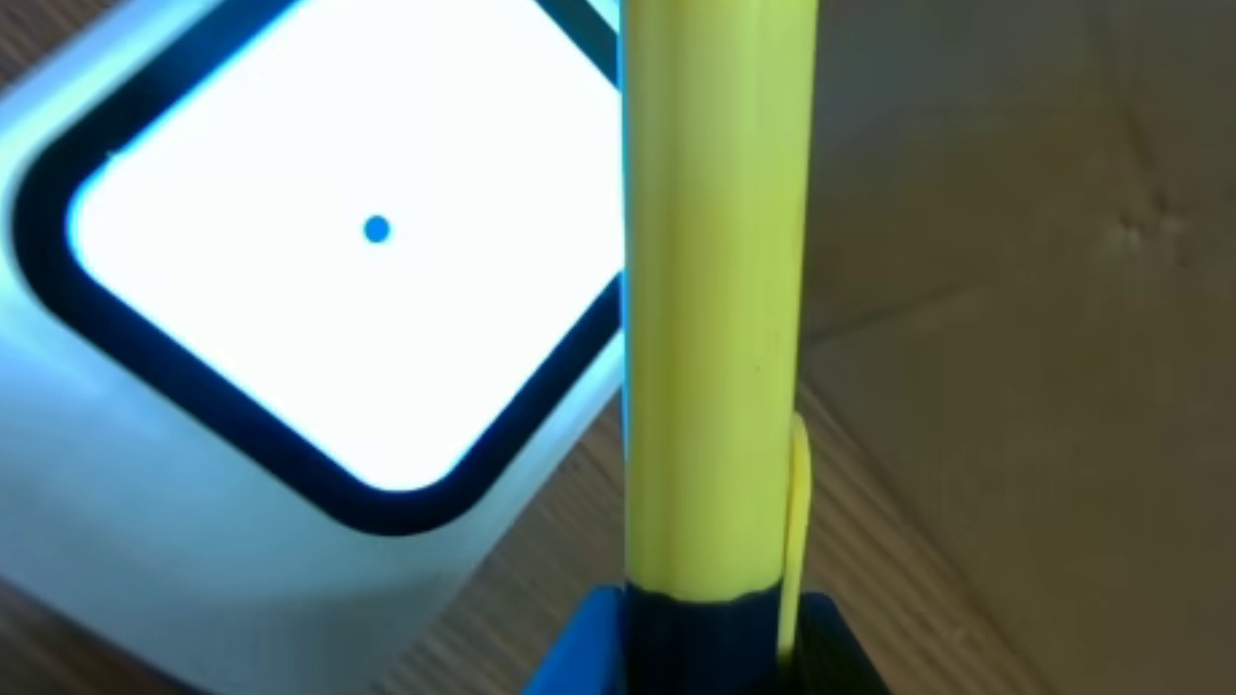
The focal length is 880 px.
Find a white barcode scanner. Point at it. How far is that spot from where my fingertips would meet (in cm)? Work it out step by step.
Where the fingertips would meet: at (719, 637), depth ≈ 9.5 cm
White barcode scanner: at (249, 254), depth ≈ 11.8 cm
Ahead = object depth - fingertip depth = 11.8 - 9.5 = 2.3 cm
Right of the fingertips ≈ -6.4 cm
Down from the fingertips ≈ -4.3 cm
Straight-line distance = sqrt(ahead^2 + right^2 + down^2) = sqrt(2.3^2 + (-6.4)^2 + (-4.3)^2) = 8.0 cm
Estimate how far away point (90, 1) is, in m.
0.178
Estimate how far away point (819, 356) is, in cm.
28.2
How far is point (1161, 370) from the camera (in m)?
0.227
